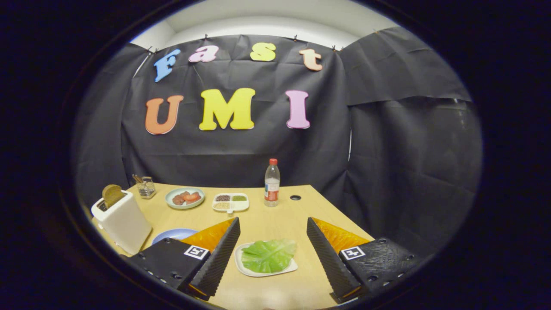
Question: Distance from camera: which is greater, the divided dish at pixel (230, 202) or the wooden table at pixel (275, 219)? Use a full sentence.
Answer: Of the two, the divided dish at pixel (230, 202) and the wooden table at pixel (275, 219), the farther is the divided dish.

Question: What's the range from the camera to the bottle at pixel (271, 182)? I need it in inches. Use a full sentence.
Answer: In camera coordinates, the bottle at pixel (271, 182) has a depth of 21.3 in.

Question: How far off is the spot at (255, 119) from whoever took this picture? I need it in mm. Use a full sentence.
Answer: Looking through the camera, the spot at (255, 119) is about 839 mm away.

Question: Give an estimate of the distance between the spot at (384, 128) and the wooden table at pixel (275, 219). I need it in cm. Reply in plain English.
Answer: Straight-line distance, the spot at (384, 128) to the wooden table at pixel (275, 219): 79.8 cm.

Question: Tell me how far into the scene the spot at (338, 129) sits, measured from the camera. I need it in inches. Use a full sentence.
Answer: The spot at (338, 129) has a depth from the camera of 35.6 in.

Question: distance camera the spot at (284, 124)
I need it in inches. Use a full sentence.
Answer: The estimated depth of the spot at (284, 124) from the camera is 34.6 in.

